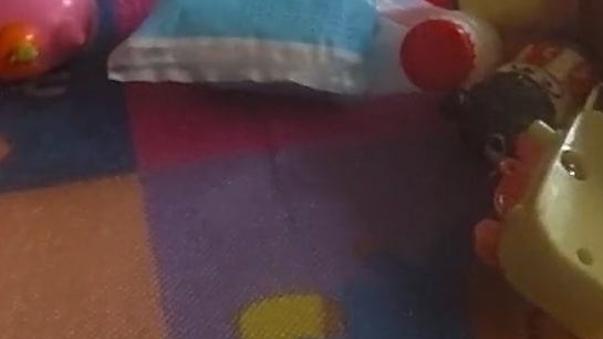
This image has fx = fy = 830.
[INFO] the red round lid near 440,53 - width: 2.3 cm
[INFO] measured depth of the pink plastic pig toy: 24.9 cm
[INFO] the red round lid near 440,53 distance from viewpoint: 23.4 cm
